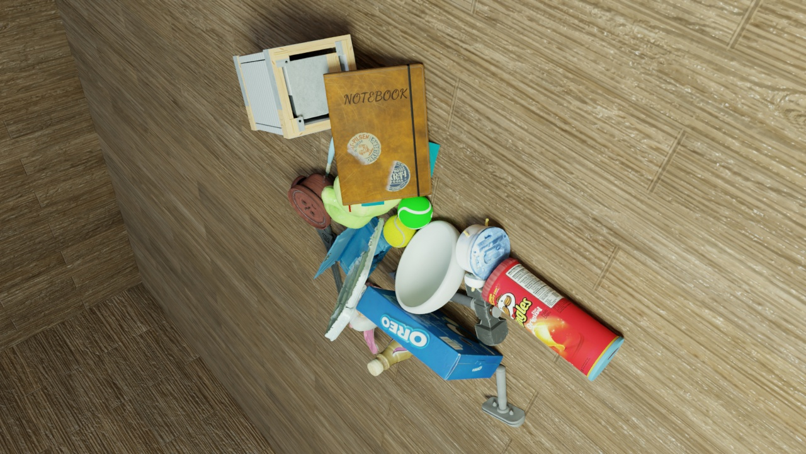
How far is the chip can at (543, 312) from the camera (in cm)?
91.8
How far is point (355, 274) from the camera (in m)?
1.101
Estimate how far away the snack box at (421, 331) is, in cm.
111.2
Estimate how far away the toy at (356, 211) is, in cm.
111.7
